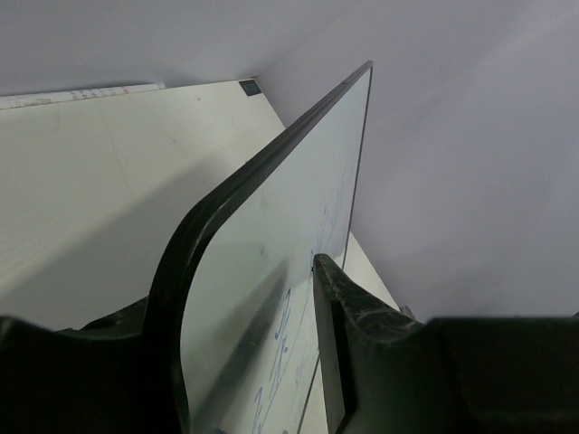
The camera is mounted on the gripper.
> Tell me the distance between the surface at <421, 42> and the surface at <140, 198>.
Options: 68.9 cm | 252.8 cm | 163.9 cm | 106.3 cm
68.9 cm
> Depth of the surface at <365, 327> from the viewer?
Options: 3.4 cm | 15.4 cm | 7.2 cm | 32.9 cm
7.2 cm
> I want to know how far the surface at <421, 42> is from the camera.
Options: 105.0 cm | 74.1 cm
74.1 cm
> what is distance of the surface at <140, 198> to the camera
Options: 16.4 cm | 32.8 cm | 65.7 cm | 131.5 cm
32.8 cm
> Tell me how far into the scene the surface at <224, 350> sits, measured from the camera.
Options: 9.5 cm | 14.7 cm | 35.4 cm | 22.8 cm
9.5 cm
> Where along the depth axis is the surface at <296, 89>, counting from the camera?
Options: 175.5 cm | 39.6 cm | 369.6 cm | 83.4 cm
83.4 cm
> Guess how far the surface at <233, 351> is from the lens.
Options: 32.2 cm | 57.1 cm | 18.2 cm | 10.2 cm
10.2 cm
